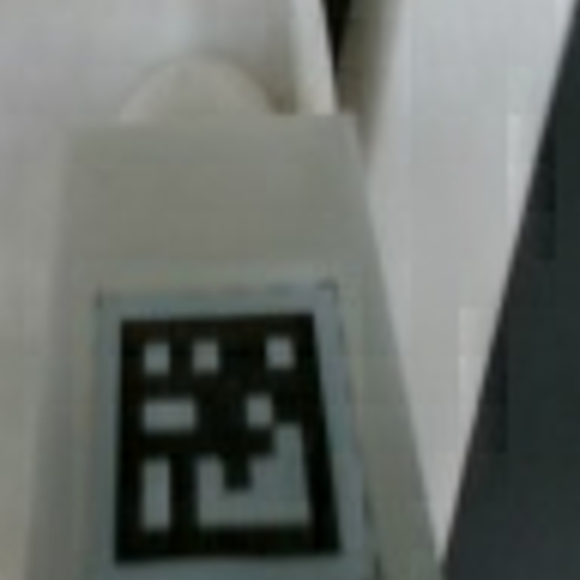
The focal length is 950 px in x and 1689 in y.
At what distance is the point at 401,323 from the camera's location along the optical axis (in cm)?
13.0

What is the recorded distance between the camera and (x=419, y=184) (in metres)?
0.126

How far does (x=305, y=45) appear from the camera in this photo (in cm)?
12.3

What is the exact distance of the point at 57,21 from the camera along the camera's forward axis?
138 millimetres

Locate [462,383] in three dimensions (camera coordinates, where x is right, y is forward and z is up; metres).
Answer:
(0.023, 0.132, -0.007)

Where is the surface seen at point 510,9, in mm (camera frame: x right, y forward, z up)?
(27, 123, 19)

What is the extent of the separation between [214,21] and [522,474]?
0.072 m

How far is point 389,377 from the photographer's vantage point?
0.278 ft

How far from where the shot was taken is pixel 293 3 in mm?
122

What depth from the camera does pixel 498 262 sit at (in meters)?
0.129

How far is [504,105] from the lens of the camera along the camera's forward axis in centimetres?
12.5

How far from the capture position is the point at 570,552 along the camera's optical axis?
174mm

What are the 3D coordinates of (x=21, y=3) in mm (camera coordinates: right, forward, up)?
(-39, 138, 24)
